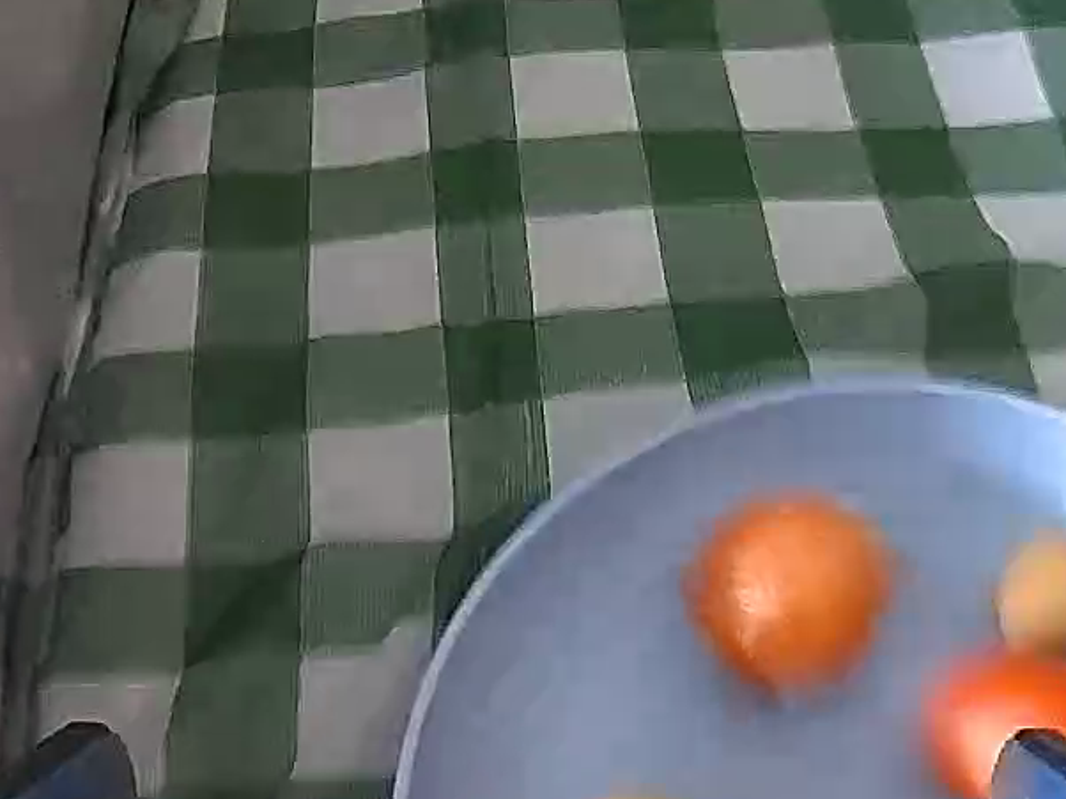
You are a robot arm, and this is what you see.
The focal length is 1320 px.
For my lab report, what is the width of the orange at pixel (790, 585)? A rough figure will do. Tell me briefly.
Best guess: 0.04 m.

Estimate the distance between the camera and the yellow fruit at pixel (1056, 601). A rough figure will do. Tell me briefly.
Close to 0.25 m.

